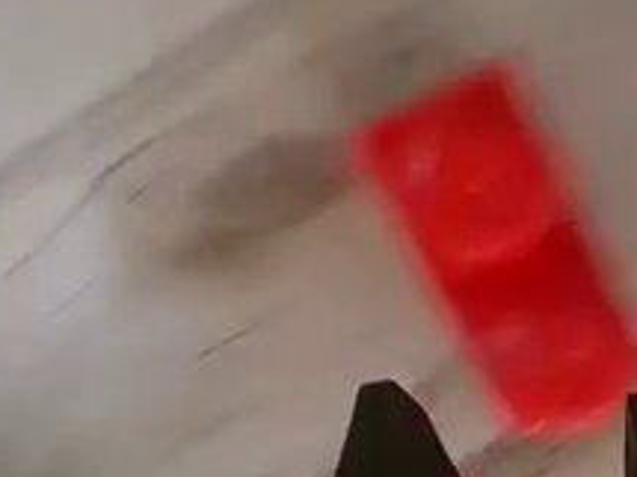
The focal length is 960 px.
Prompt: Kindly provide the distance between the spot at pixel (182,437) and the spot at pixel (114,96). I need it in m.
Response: Just about 0.064 meters.

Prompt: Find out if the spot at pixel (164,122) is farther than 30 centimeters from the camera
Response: no

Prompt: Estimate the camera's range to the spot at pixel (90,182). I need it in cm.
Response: Its depth is about 18.7 centimeters.

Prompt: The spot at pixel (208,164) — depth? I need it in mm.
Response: It's 186 millimeters away.

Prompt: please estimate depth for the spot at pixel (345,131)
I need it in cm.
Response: The camera is 18.4 centimeters from the spot at pixel (345,131).

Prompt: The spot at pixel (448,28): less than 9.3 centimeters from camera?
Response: no

